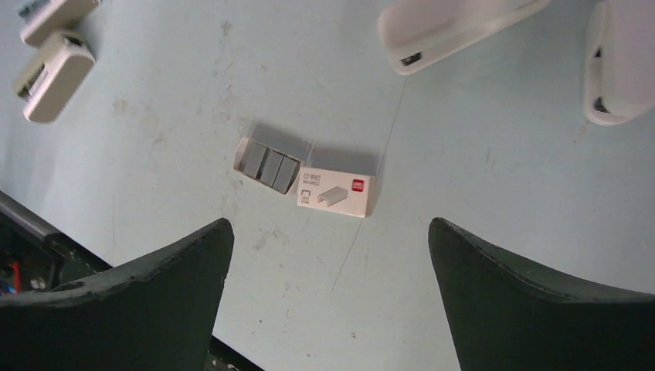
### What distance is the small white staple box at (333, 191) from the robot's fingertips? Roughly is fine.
0.09 m

